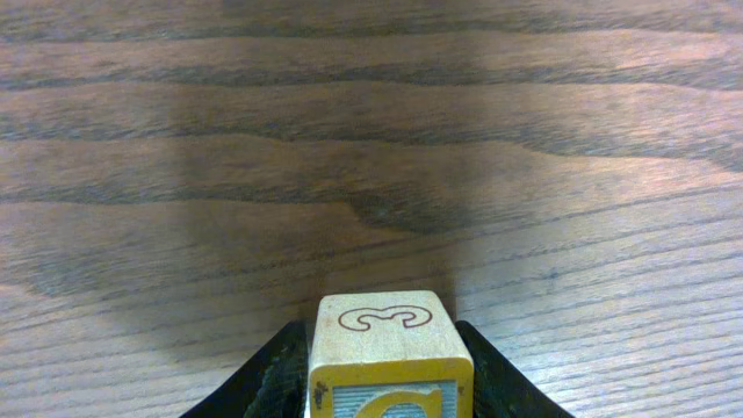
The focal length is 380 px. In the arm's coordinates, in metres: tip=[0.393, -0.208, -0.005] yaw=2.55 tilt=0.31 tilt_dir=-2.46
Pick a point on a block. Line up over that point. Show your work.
Block: pixel (390, 360)
Spot straight below the gripper: (370, 342)
Error right in the image ~ 0.001 m
Error up in the image ~ 0.011 m (as if seen from straight overhead; perspective puts the point's pixel below the landing spot)
Image right, in the arm's axes = (cos(yaw), sin(yaw)) = (cos(2.55), sin(2.55)) = (-0.830, 0.558)
Image up, in the arm's axes = (-sin(yaw), cos(yaw)) = (-0.558, -0.830)
Move = error right * image right + error up * image up = 0.001 * (-0.830, 0.558) + 0.011 * (-0.558, -0.830) = (-0.007, -0.009) m
New position = tip + move = (0.393, -0.208) + (-0.007, -0.009) = (0.386, -0.217) m
Length of the move = sqrt((-0.007)**2 + (-0.009)**2) = 0.011 m
Lined up to begin with (within 0.02 m)? 0.011 < 0.02, so yes
